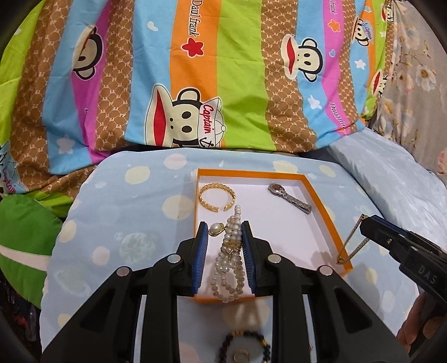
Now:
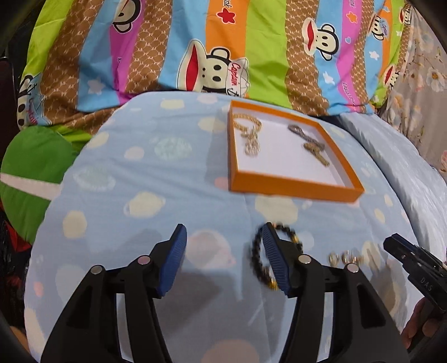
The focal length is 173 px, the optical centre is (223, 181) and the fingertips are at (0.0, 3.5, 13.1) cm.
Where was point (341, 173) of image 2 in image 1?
[327, 239]
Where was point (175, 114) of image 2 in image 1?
[139, 192]
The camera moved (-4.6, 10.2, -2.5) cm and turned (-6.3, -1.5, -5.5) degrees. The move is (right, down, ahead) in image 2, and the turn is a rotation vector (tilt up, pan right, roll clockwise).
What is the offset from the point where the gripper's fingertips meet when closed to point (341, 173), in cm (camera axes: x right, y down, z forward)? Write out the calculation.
Same point in image 1: (327, 239)
Lens distortion: too large to triangulate
Estimated depth ≈ 25.6 cm
Right of the camera ≈ 21.0 cm
Down from the camera ≈ -1.4 cm
From the fingertips = (right, down, depth) − fingertips = (21.0, -1.4, 25.6) − (0.0, 3.5, 13.1) = (21.0, -4.9, 12.5) cm
Between the fingers? no
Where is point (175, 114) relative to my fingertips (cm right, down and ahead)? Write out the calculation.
Same point in image 1: (139, 192)
Lens distortion: too large to triangulate
Estimated depth ≈ 29.8 cm
Right of the camera ≈ -9.1 cm
Down from the camera ≈ -12.7 cm
From the fingertips = (right, down, depth) − fingertips = (-9.1, -12.7, 29.8) − (0.0, 3.5, 13.1) = (-9.1, -16.2, 16.7) cm
Between the fingers? no
